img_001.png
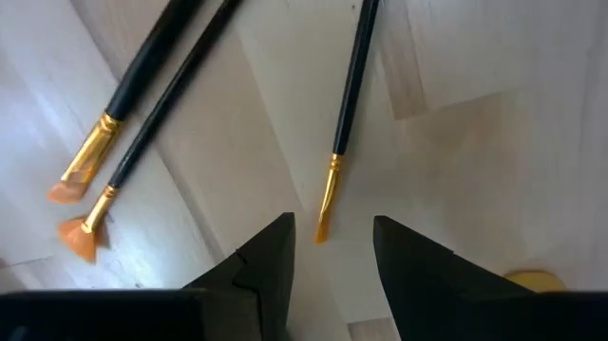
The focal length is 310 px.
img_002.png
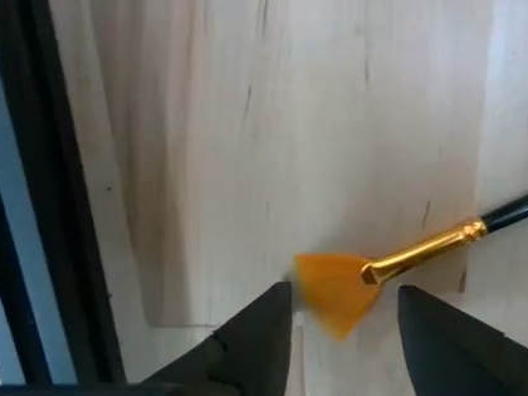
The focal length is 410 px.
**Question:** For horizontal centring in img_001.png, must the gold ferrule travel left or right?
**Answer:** right

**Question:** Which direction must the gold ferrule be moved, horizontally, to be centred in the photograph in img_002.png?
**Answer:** left

